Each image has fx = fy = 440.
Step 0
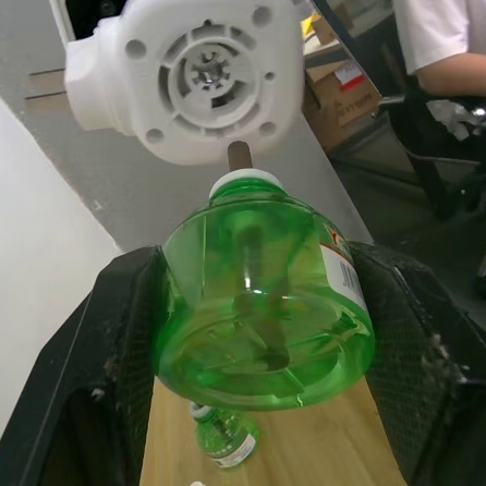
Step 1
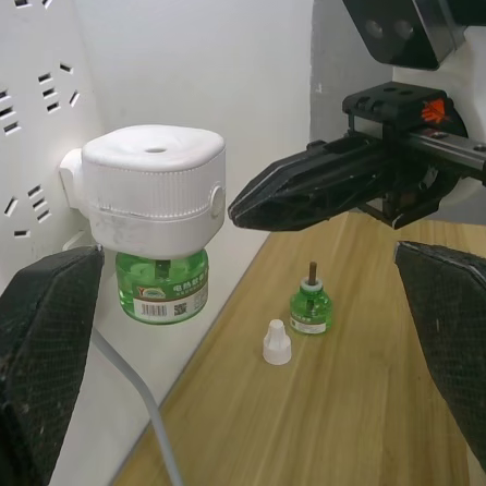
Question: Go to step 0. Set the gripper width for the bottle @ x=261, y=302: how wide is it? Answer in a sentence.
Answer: It's about 3.6 centimetres across.

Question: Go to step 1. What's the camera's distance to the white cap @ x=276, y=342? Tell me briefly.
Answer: 38.5 centimetres.

